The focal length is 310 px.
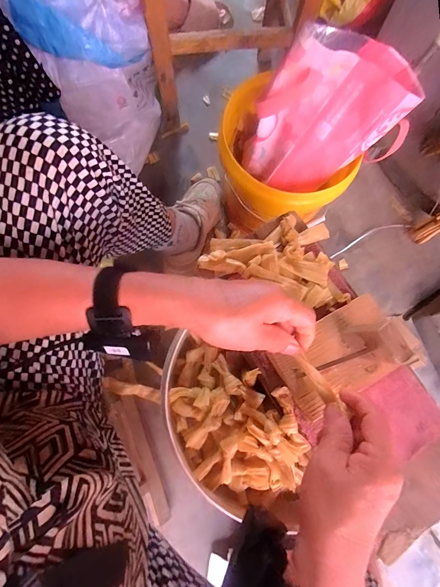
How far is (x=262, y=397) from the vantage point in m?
0.368

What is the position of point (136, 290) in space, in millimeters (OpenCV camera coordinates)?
(-69, -3, 259)

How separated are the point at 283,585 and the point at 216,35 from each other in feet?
2.719

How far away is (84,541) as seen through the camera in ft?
0.854

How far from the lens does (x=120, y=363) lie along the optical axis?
0.678 meters

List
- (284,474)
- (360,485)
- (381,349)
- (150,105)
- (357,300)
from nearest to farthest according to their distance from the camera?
(360,485)
(381,349)
(284,474)
(357,300)
(150,105)

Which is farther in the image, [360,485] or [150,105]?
[150,105]

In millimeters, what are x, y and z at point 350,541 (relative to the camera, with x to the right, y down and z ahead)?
(90, 171, 216)

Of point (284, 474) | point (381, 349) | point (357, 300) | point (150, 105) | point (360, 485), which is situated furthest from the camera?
point (150, 105)

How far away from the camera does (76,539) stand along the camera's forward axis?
0.255 meters

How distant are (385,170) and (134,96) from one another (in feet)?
2.061

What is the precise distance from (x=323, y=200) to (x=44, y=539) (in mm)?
570

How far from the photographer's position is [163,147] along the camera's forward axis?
0.816 metres

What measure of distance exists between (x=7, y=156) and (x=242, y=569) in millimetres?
405

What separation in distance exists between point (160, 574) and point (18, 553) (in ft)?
0.678

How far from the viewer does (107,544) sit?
276mm

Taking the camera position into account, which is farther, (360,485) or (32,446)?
(32,446)

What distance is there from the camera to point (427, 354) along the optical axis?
71.6cm

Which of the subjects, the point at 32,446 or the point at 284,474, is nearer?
the point at 32,446

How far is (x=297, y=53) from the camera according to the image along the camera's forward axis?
0.422 metres

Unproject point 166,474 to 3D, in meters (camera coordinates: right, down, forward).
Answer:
(-0.109, 0.372, 0.641)

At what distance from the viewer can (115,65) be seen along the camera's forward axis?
1.905ft

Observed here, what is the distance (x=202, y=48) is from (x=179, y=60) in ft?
0.951
